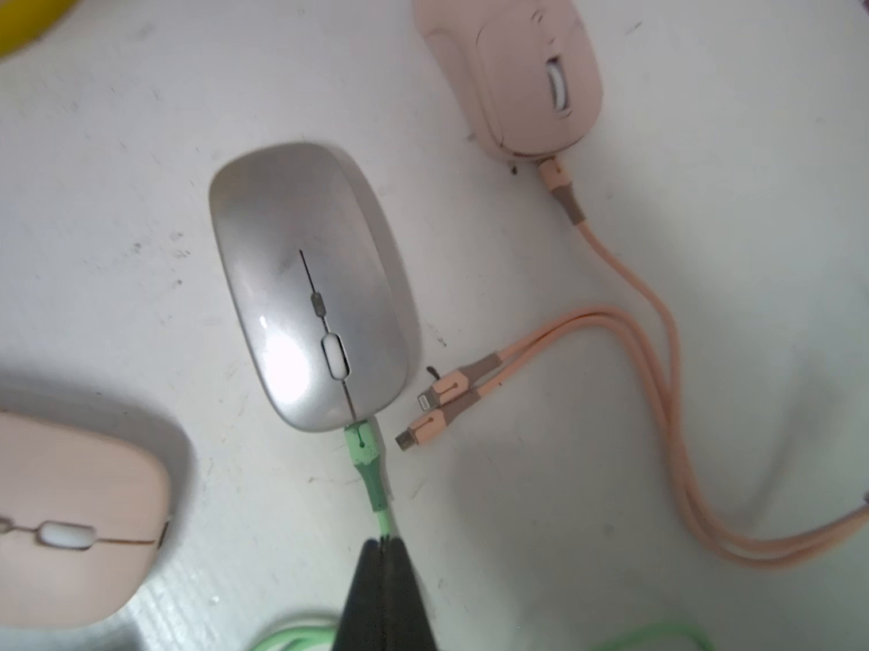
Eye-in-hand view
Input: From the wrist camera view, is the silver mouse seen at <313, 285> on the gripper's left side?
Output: Yes
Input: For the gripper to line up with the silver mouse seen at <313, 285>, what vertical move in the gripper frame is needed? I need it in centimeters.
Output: Up by 4.0cm
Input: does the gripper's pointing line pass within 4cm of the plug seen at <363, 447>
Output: Yes
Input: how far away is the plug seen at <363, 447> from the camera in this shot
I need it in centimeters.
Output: Approximately 15.2cm
